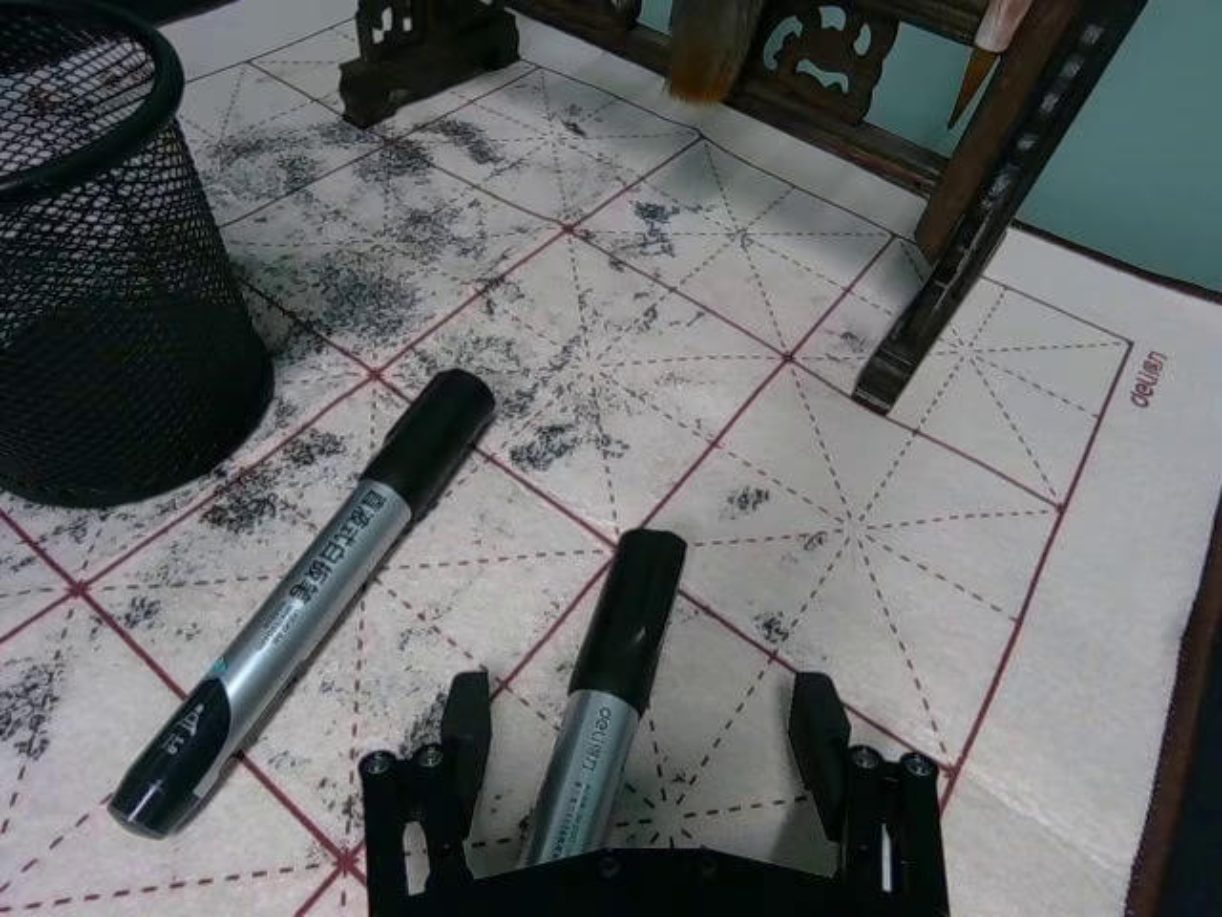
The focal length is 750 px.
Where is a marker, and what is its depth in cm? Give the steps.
Position in the image: (606, 658)
Endpoints: (569, 691), (642, 711)
Apparent size = √((642 - 569)² + (711 - 691)²) = 76 px
Physical size ≈ 1.7 cm
Depth = focal length · physical size / apparent size = 750 · 1.7 / 76 = 16.8 cm
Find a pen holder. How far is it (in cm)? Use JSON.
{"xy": [105, 285], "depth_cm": 16.1}
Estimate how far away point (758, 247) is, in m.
0.299
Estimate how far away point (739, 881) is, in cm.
10.5
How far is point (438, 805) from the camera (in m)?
0.128
